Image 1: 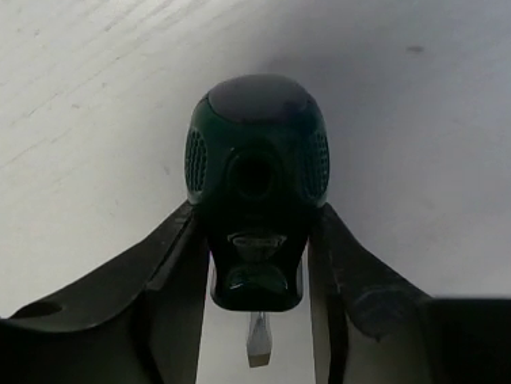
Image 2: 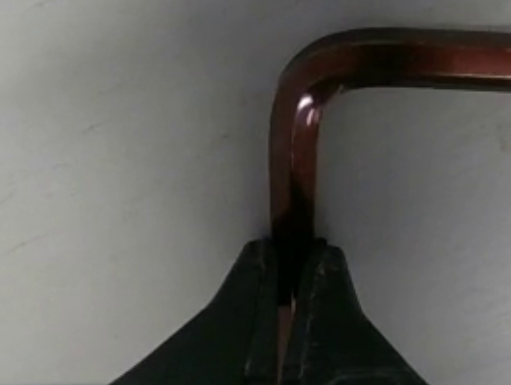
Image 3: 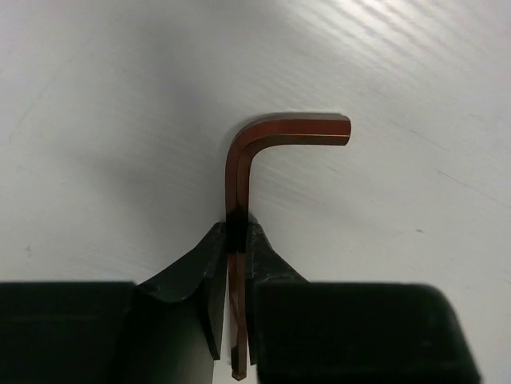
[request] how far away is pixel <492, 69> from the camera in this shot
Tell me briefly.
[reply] The distance between the lens and pixel <492, 69> is 0.113 m.
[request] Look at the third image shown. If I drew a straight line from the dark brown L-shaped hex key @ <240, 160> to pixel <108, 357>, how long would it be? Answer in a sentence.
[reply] As the crow flies, the dark brown L-shaped hex key @ <240, 160> to pixel <108, 357> is 0.100 m.
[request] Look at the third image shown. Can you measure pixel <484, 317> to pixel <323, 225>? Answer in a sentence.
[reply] The segment joining pixel <484, 317> and pixel <323, 225> has a length of 0.129 m.
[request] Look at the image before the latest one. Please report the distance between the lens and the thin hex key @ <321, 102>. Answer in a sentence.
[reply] From the lens, the thin hex key @ <321, 102> is about 0.122 m away.
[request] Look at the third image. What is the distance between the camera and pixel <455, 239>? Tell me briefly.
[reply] The depth of pixel <455, 239> is 0.155 m.
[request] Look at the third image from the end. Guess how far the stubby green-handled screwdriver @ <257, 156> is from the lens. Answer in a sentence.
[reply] From where the picture was taken, the stubby green-handled screwdriver @ <257, 156> is about 0.123 m away.
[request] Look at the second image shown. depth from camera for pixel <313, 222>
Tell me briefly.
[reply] The depth of pixel <313, 222> is 0.143 m.
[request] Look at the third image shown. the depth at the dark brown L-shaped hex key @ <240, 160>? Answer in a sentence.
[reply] Along the camera's viewing axis, the dark brown L-shaped hex key @ <240, 160> is 0.126 m out.
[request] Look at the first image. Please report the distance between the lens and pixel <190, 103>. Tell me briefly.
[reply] In camera coordinates, pixel <190, 103> has a depth of 0.164 m.
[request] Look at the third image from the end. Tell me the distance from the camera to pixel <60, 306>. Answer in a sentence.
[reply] The distance between the camera and pixel <60, 306> comes out to 0.078 m.
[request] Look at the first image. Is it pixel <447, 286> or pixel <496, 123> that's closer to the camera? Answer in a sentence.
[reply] Looking at pixel <447, 286> and pixel <496, 123>, what sits nearer the lens is pixel <496, 123>.
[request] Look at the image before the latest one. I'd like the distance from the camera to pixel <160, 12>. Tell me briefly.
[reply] From the lens, pixel <160, 12> is about 0.117 m away.
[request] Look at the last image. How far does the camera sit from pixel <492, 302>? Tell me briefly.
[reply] Pixel <492, 302> has a depth from the camera of 0.181 m.
